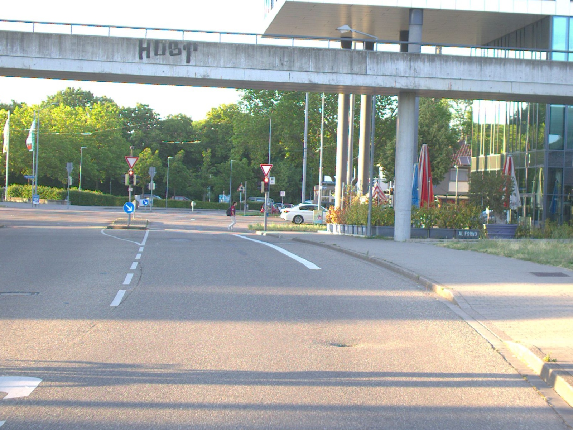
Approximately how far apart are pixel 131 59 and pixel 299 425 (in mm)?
35886

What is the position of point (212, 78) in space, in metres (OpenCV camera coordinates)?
(-2.61, -4.81, 43.47)

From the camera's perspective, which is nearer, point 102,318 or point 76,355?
point 76,355

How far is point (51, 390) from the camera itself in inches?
377

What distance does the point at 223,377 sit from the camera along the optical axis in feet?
34.0

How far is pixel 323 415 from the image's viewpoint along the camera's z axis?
341 inches

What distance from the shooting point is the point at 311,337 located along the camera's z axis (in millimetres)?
13508

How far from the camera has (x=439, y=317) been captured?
1591 centimetres

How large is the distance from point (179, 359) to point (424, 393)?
277 centimetres

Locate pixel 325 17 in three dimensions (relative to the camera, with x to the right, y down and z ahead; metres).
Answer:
(1.90, -9.61, 60.06)

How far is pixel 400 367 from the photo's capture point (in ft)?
37.1

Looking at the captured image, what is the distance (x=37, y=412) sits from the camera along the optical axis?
8.62 metres

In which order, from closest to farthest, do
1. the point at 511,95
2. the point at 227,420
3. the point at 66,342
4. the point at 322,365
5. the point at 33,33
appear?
the point at 227,420
the point at 322,365
the point at 66,342
the point at 33,33
the point at 511,95

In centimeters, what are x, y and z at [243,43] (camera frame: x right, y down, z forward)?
(-151, -601, 4337)

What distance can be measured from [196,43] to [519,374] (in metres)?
33.7

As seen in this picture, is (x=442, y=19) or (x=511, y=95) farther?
(x=442, y=19)

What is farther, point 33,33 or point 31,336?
point 33,33

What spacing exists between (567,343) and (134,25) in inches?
1282

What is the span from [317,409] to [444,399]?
3.74 ft

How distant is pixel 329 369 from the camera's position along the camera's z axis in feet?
36.2

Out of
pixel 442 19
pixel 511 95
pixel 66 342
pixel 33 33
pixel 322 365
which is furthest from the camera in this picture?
pixel 442 19

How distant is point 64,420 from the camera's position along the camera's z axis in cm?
824

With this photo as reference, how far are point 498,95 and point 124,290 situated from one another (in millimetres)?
29321
